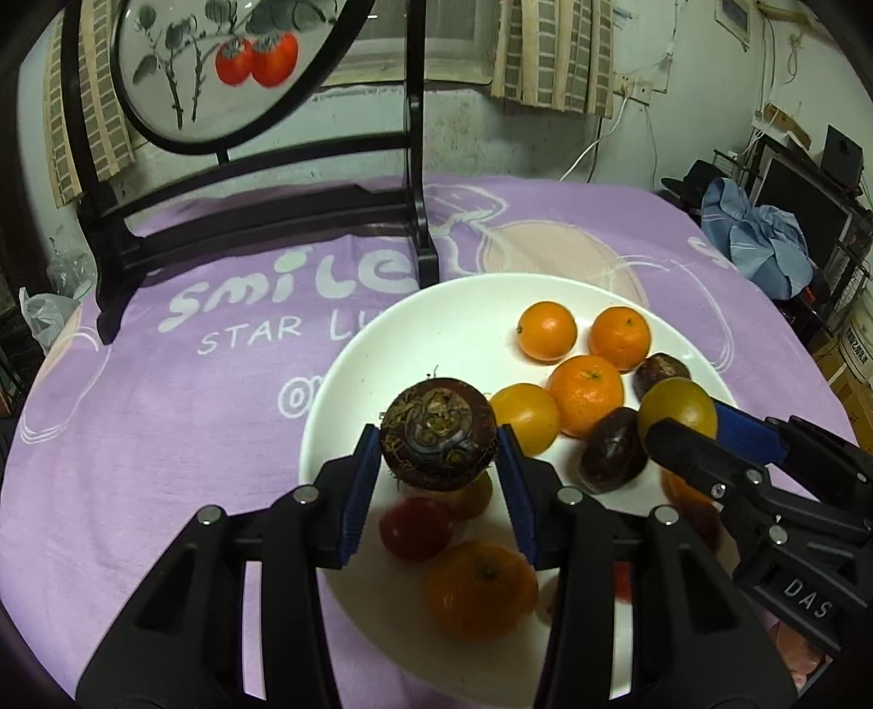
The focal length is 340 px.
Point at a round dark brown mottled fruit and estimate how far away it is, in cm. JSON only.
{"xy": [437, 437], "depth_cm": 10.8}
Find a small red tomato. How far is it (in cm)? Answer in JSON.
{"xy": [416, 528], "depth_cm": 11.5}
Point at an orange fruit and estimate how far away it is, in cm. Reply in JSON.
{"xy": [620, 336], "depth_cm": 18.4}
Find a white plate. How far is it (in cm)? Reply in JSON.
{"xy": [456, 328], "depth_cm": 20.8}
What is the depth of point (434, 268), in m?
0.258
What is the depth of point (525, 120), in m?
0.746
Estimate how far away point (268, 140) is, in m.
0.657
